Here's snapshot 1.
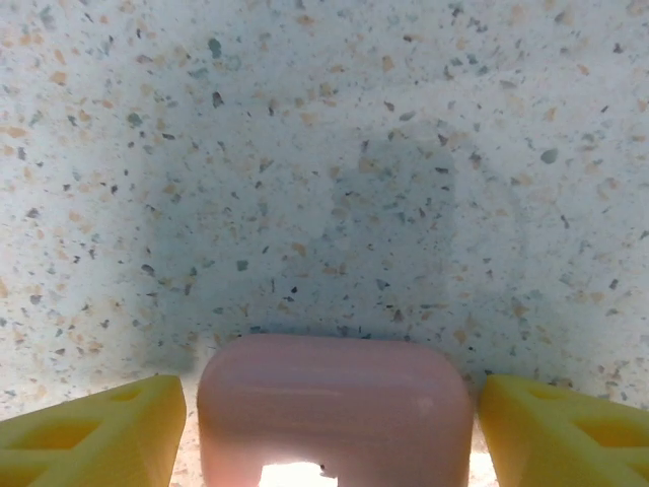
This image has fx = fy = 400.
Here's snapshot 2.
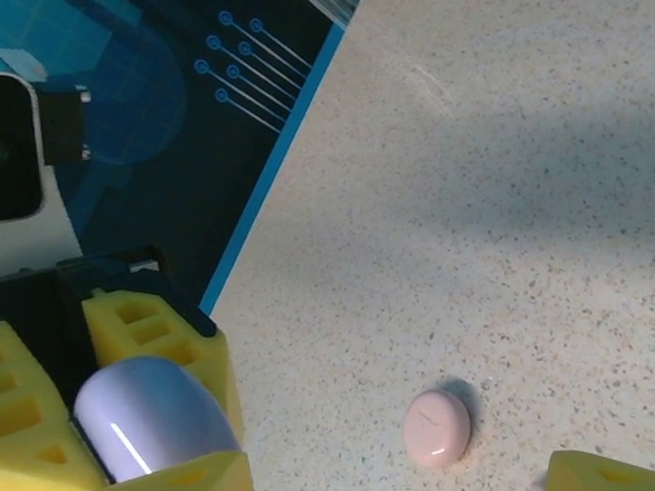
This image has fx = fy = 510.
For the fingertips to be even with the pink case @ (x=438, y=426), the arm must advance 0.176 meters.
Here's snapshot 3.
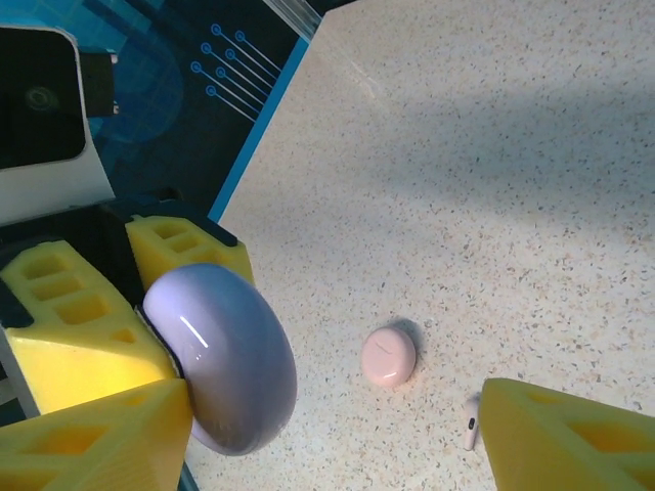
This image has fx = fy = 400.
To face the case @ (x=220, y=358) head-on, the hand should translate 0.025 meters to the left and 0.012 meters up.
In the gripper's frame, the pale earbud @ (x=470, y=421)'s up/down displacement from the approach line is 0.146 meters down.
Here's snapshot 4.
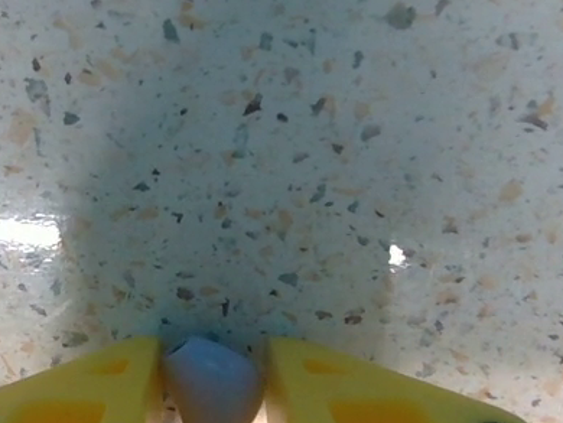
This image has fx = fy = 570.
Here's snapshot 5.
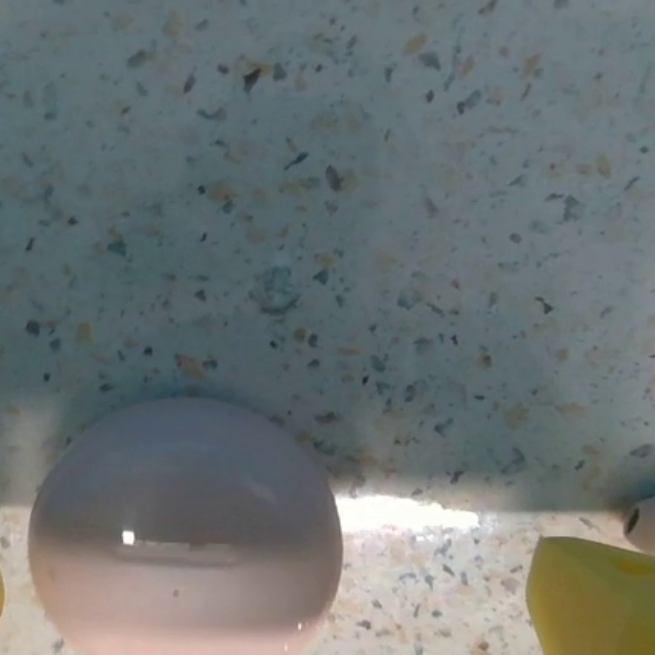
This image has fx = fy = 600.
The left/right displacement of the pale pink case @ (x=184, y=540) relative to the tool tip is 0.011 meters to the left.
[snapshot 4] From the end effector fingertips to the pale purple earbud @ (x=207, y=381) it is 0.011 meters.
